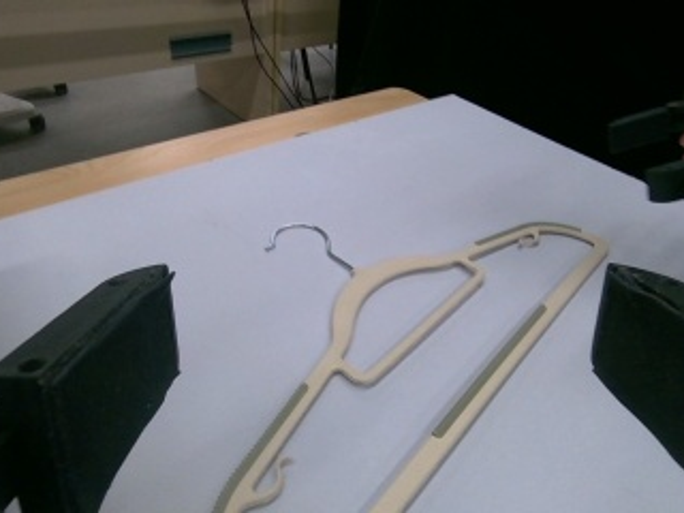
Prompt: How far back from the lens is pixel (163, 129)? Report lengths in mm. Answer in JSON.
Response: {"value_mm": 1766}

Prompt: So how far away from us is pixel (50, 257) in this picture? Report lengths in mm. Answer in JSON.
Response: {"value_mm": 338}

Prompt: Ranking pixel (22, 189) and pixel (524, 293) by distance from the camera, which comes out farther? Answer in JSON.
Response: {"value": "pixel (22, 189)"}

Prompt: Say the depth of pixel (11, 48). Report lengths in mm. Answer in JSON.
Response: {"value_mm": 1148}

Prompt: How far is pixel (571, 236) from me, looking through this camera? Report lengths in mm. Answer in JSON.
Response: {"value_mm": 432}

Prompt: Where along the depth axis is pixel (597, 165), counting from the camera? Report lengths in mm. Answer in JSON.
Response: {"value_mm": 554}

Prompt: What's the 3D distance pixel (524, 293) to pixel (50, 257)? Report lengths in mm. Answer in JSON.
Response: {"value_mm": 361}

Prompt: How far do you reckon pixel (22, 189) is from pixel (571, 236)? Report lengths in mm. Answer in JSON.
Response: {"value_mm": 516}

